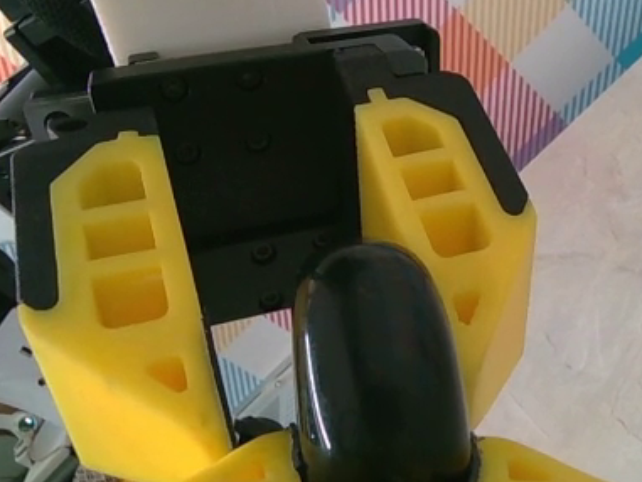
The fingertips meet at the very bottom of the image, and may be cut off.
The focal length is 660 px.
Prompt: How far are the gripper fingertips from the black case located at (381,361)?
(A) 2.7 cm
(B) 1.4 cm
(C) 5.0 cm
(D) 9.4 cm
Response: A

